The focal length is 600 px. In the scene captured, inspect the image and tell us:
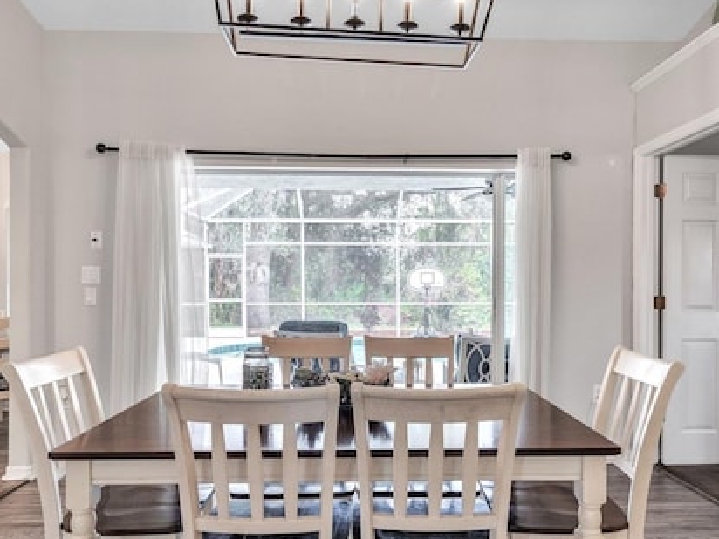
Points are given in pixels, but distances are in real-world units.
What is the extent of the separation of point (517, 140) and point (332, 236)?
111 inches

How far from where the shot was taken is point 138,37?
12.9ft

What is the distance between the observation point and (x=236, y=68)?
3947mm

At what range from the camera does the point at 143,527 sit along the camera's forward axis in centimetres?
169

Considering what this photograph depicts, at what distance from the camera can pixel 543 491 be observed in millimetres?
1923

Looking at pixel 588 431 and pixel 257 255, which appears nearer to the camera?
pixel 588 431

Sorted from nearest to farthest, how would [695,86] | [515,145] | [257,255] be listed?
[695,86]
[515,145]
[257,255]

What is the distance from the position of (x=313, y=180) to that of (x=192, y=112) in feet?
3.84

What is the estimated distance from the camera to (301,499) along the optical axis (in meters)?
2.02

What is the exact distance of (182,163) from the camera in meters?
3.84

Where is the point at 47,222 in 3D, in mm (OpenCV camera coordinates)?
(-1973, -293, 3832)

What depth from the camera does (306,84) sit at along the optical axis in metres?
3.94

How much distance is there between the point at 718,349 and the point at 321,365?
266 centimetres

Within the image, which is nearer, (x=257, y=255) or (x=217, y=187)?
(x=217, y=187)

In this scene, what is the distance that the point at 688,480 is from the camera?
3.51 meters

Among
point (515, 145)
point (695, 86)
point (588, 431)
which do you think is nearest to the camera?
point (588, 431)

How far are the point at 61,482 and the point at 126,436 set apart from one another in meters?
2.14

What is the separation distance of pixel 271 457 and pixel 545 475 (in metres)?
0.74

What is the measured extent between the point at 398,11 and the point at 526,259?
1760 mm

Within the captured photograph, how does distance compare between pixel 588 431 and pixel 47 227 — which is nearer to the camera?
pixel 588 431

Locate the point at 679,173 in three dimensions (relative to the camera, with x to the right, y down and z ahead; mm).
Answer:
(2013, -598, 3816)

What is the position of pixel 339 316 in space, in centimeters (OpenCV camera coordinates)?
(-21, 51, 636)

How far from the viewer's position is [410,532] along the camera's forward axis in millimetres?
1629
